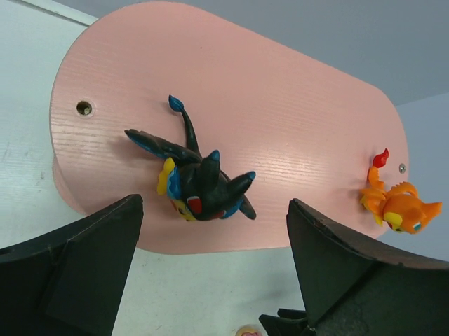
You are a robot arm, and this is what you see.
Taking rightward in the camera view as positive, is the sideways position of the orange figurine at (398, 206) minus that of the gripper positive or negative? Answer: Positive
Of the two ends of the x-interval covering the black bat-like plastic figurine at (201, 192) and the orange figurine at (398, 206), which, left or right, is set by the orange figurine at (398, 206)? Answer: Right
If someone said the orange figurine at (398, 206) is nearer the camera than the black bat-like plastic figurine at (201, 192), would they be wrong or right? Answer: Wrong
